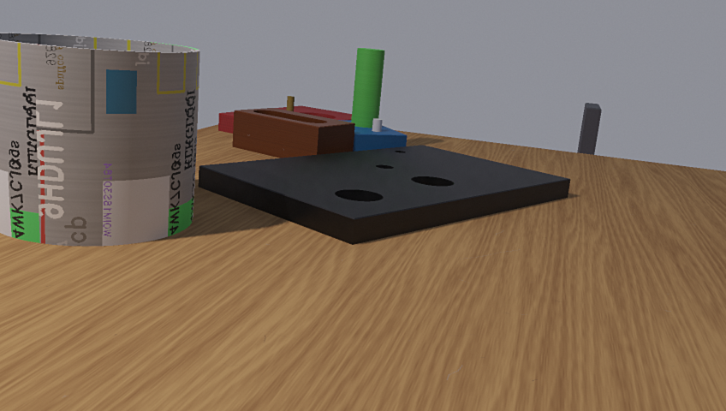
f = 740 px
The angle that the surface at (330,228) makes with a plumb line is 0 deg.
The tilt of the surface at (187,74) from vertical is 0 deg.
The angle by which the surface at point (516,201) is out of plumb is 0 deg.
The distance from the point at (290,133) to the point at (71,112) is 24.4 centimetres.
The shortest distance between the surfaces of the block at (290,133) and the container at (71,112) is 14.8 centimetres.
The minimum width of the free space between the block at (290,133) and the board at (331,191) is 1.7 centimetres.
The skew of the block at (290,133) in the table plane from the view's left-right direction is 36 deg.
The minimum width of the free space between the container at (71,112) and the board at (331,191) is 3.3 centimetres.
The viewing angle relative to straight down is 76 deg.
